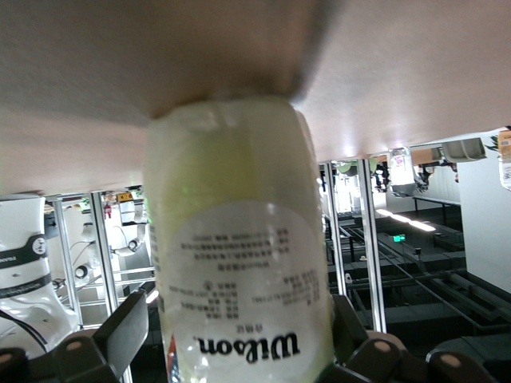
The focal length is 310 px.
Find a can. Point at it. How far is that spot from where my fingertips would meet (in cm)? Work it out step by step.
Where the fingertips would meet: pixel (238, 311), depth: about 16.4 cm
Can: pixel (240, 240), depth: about 9.7 cm
Forward = object depth - fingertip depth = 9.7 - 16.4 = -6.7 cm
Right of the fingertips: about 0.5 cm
Down from the fingertips: about -4.8 cm
Distance = sqrt(forward^2 + right^2 + down^2) = sqrt((-6.7)^2 + 0.5^2 + (-4.8)^2) = 8.3 cm
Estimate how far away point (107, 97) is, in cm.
8.5
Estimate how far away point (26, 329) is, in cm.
66.1
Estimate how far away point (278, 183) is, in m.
0.10
